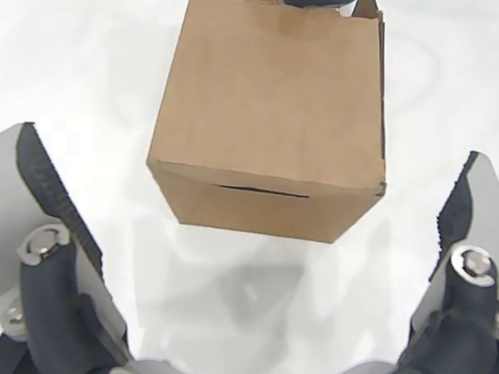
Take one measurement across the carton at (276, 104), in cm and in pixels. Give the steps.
Physical size ≈ 7.9 cm
Edge pixels: (164, 92), (383, 116)
Size in the image = √((383 - 164)² + (116 - 92)²) = 220 px
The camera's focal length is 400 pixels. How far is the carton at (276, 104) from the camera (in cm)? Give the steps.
Depth = focal length · physical size / size in the image = 400 · 7.9 / 220 = 14.4 cm
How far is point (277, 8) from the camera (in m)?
0.163
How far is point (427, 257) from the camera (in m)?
0.203
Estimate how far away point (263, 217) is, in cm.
17.4
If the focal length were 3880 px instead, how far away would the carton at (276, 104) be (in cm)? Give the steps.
Depth = focal length · physical size / size in the image = 3880 · 7.9 / 220 = 139.3 cm
